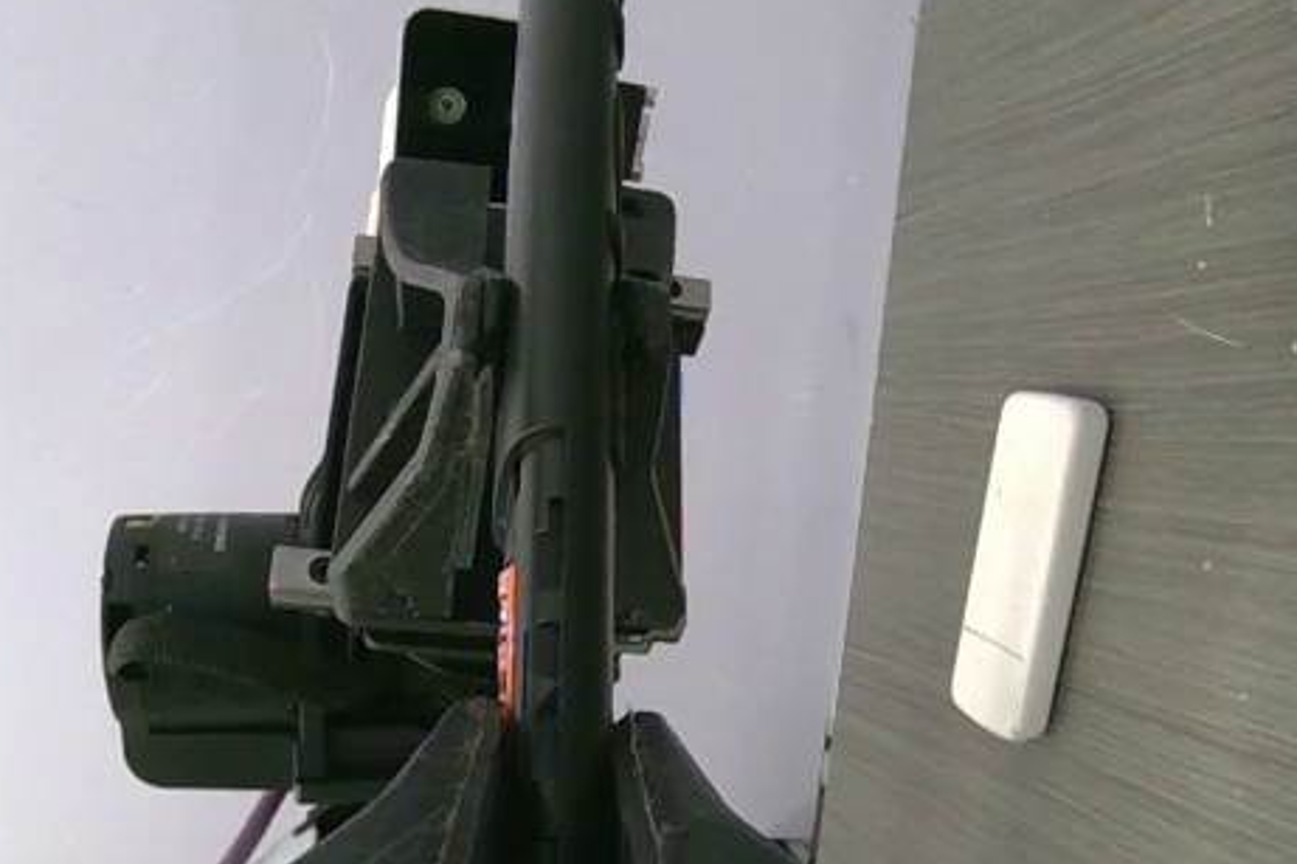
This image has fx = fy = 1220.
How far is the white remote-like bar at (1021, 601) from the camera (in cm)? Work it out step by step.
Actual span ≈ 13.5 cm
Endpoints: (997, 736), (1059, 395)
Span in the image = √((1059 − 997)² + (736 − 395)²) = 347 px
Depth = focal length × actual span ÷ span in the image = 1220 × 13.5 ÷ 347 = 47.5 cm
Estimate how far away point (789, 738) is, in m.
0.77
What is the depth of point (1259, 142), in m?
0.39
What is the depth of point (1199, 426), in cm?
40.4
